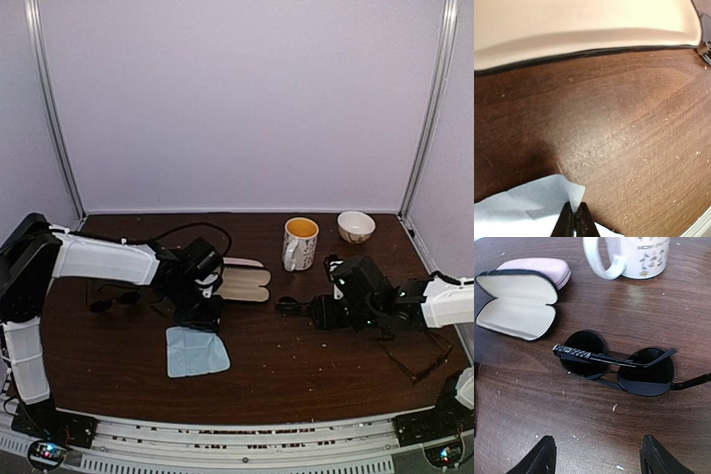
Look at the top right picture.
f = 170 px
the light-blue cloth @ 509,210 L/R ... left
